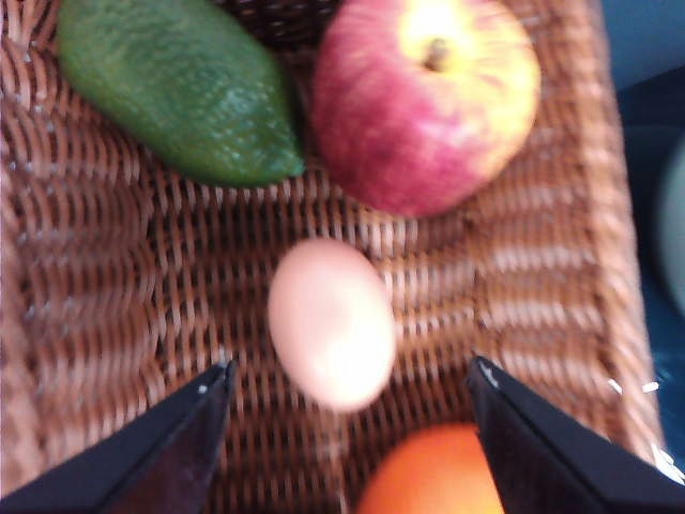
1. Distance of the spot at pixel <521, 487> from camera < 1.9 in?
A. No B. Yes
A.
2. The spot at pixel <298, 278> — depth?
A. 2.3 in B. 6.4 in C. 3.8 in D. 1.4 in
B.
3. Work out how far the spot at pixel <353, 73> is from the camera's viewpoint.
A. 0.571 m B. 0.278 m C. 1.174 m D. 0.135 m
D.
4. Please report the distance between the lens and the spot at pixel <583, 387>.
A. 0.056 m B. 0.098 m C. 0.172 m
C.
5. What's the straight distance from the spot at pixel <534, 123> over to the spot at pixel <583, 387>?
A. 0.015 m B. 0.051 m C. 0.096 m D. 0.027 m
C.
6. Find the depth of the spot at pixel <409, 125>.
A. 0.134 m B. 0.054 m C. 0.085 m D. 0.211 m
A.
